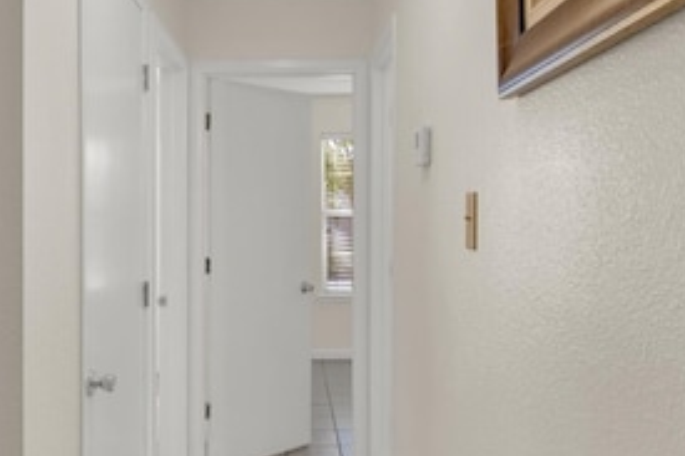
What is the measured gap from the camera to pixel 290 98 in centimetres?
435

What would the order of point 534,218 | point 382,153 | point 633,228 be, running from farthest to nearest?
point 382,153
point 534,218
point 633,228

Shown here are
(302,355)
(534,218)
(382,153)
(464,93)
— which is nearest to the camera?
(534,218)

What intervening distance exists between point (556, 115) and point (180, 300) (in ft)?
9.09

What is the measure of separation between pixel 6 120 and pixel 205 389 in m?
2.59

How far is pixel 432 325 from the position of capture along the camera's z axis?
2.18 meters

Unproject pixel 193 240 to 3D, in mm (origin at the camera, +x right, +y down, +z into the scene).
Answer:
(-722, 57, 3707)

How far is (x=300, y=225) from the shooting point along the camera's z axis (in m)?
4.39

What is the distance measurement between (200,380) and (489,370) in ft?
8.14

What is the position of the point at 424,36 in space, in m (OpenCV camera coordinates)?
(0.23, -0.56, 2.30)

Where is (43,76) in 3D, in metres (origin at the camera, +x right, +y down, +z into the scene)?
(-0.63, -0.32, 1.59)

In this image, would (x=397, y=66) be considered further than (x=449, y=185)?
Yes

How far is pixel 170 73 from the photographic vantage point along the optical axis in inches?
143

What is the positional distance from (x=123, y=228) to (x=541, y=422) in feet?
4.98

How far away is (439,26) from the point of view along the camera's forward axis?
6.73 feet

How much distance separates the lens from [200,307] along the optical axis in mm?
3758

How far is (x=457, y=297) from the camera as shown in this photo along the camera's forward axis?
1862mm

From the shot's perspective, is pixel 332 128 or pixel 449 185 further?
pixel 332 128

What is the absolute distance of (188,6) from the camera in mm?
3705

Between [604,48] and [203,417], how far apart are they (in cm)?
327

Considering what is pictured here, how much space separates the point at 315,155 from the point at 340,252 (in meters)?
0.90

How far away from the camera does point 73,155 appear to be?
1.84 metres

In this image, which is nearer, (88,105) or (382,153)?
(88,105)
